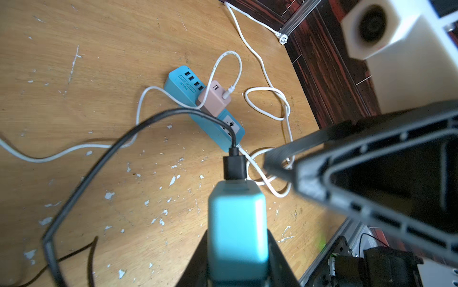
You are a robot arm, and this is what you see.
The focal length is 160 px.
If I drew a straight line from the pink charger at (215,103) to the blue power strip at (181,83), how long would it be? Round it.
7 cm.

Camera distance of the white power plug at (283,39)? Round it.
65 cm.

